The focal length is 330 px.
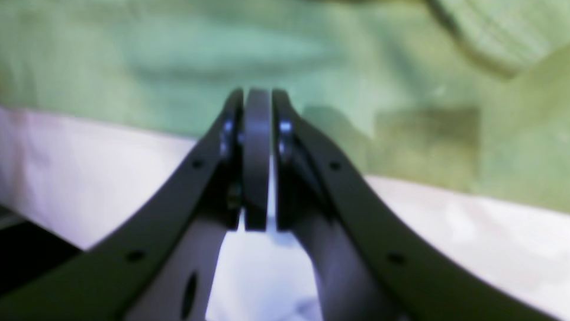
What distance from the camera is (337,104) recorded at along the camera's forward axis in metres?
0.172

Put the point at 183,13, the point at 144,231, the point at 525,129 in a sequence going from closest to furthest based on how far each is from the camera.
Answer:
the point at 144,231 → the point at 525,129 → the point at 183,13

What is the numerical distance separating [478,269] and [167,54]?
0.218 m

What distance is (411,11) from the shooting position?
0.144 meters

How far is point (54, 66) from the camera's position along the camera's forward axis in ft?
0.893

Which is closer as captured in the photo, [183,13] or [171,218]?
[171,218]

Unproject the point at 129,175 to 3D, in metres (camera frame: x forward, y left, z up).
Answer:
(0.269, 0.132, -0.012)

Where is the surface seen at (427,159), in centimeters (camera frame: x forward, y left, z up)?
(16.1, -6.8, 0.1)

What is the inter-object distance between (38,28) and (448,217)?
0.348 meters

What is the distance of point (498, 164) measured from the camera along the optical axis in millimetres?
149

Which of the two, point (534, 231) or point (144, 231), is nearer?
point (144, 231)

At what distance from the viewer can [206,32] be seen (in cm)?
19.3

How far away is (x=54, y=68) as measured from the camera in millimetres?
273

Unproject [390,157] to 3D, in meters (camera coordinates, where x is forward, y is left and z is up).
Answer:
(0.168, -0.053, 0.002)

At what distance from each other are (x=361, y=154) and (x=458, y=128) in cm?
4.6

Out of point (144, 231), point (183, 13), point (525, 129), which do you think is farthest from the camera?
point (183, 13)

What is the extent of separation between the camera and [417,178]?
0.166 metres

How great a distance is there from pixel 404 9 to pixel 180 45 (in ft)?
0.447

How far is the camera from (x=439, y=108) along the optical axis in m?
0.152

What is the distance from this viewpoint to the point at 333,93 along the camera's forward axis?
17.1 cm

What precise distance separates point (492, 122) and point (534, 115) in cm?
1.5

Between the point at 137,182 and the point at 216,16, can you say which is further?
the point at 137,182

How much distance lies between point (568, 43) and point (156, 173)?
0.251 meters
